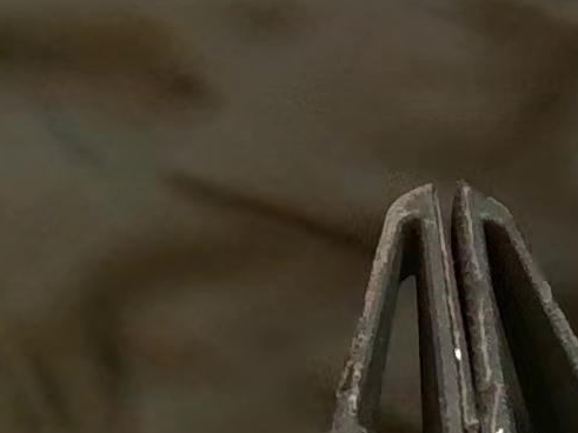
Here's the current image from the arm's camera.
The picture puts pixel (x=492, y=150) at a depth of 5.8 inches.
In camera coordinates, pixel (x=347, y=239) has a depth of 6.2 inches.
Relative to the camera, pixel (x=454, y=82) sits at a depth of 6.0 inches.
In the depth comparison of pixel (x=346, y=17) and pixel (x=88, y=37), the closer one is pixel (x=346, y=17).
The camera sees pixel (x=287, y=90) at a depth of 6.6 inches.
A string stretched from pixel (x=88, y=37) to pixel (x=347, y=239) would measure 3.4 inches.
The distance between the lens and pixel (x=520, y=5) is 5.9 inches.
